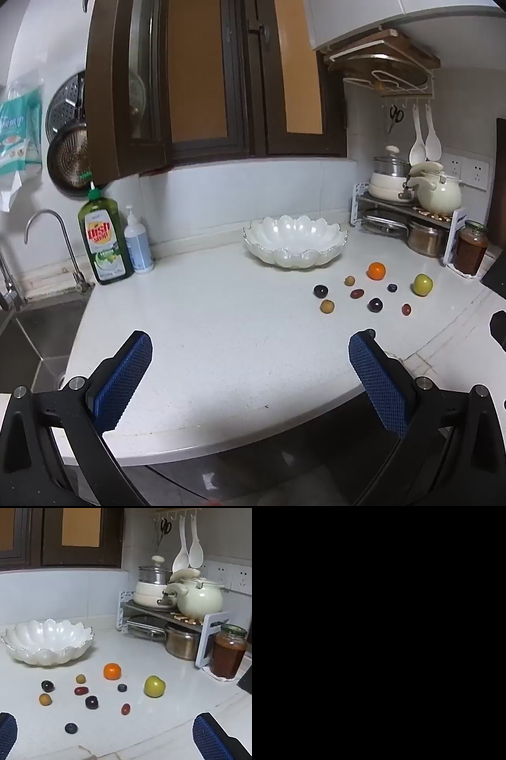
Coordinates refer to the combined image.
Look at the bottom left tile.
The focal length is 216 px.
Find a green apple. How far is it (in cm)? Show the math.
Position in the image: (155, 685)
Edges: (154, 675), (154, 697)
Size in pixels = 697 − 675 = 22 px
Actual size ≈ 4.9 cm
Depth = focal length × actual size ÷ size in pixels = 216 × 4.9 ÷ 22 = 48.1 cm
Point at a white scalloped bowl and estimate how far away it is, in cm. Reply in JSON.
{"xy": [47, 642], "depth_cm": 72.0}
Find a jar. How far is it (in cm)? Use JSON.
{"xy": [227, 650], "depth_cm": 51.7}
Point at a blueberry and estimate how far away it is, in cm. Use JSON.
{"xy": [71, 728], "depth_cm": 35.7}
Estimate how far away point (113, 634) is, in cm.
86.7
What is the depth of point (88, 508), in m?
0.76
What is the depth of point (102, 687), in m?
0.50
